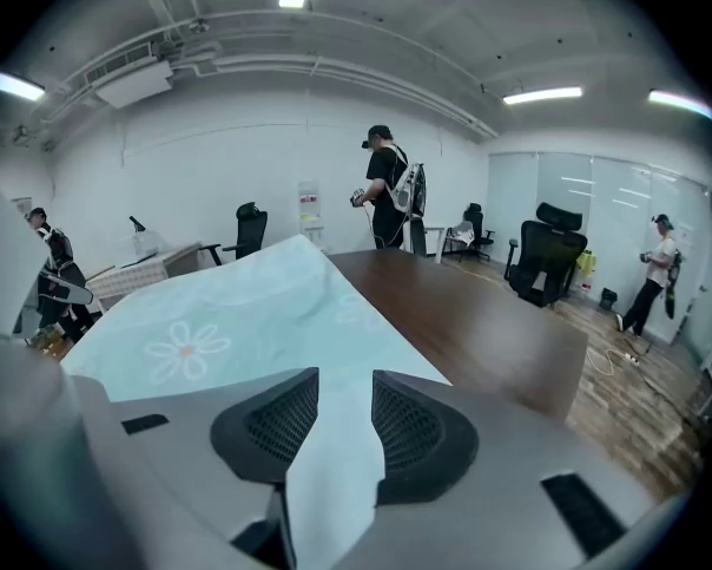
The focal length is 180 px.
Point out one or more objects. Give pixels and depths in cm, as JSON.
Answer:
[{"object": "tablecloth", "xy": [244, 309], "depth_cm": 33.4}]

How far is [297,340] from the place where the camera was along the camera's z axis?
0.265m

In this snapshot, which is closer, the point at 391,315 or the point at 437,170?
the point at 391,315

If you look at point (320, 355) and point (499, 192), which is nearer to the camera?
point (320, 355)

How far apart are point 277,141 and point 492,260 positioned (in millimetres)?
4384

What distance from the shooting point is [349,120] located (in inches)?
76.47

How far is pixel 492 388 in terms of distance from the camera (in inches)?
7.08

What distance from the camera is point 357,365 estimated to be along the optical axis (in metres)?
0.227

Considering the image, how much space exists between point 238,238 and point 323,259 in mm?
1726

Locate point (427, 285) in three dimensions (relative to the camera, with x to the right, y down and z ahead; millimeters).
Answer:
(190, 0, 458)

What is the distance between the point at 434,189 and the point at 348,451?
11.821ft

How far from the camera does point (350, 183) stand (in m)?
2.275

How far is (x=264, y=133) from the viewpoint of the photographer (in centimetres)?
160.8

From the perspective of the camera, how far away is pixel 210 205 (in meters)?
1.643

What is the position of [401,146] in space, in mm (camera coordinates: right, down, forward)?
(738, -2165, 2361)

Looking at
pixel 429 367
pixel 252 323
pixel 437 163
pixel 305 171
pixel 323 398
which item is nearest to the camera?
pixel 323 398

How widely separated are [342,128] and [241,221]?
182.0cm

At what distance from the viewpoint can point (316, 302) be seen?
35.3cm
